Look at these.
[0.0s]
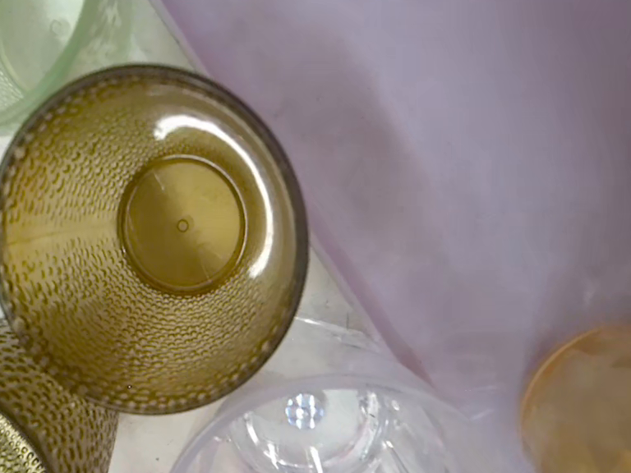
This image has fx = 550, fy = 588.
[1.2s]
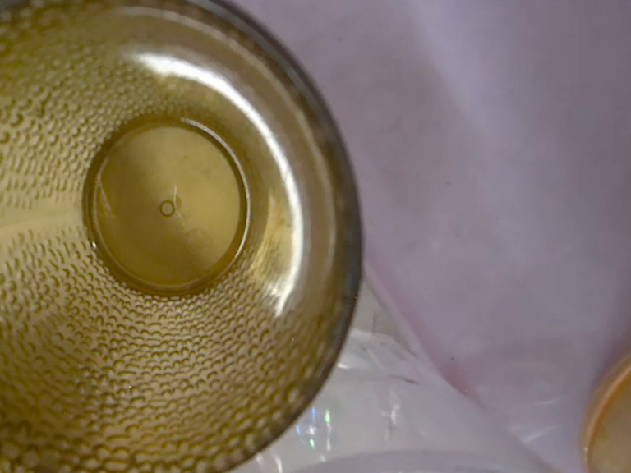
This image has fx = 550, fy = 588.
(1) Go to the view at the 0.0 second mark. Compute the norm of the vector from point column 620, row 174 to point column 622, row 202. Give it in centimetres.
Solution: 0.8 cm
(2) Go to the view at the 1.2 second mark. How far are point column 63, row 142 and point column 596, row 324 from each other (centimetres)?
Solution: 14.7 cm
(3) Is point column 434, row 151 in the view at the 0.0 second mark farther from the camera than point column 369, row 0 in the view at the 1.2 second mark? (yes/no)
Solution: yes
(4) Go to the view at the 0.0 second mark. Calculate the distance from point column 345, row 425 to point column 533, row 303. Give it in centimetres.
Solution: 7.4 cm
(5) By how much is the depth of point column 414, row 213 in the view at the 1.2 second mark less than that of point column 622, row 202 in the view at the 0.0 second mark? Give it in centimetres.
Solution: 4.9 cm
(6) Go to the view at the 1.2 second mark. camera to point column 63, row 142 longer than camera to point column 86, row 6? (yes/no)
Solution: yes
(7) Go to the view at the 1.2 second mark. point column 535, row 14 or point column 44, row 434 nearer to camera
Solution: point column 44, row 434
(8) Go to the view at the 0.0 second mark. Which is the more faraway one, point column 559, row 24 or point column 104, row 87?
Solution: point column 559, row 24
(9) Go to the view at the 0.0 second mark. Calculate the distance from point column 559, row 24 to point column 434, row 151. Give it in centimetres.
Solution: 4.7 cm
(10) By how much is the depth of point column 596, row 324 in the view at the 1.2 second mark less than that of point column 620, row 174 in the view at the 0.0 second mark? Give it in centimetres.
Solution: 3.6 cm
